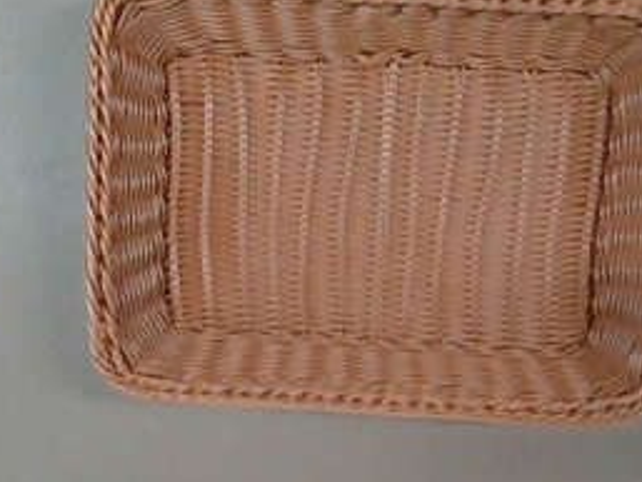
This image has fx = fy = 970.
the spot at (523,66) depth estimate	60.9 cm
the spot at (71,96) z-depth	62.1 cm
the spot at (620,123) / the spot at (435,443) distance	23.0 cm
lens-to-spot at (525,216) distance	61.7 cm
measured distance the spot at (525,216) to the spot at (440,206)	5.4 cm
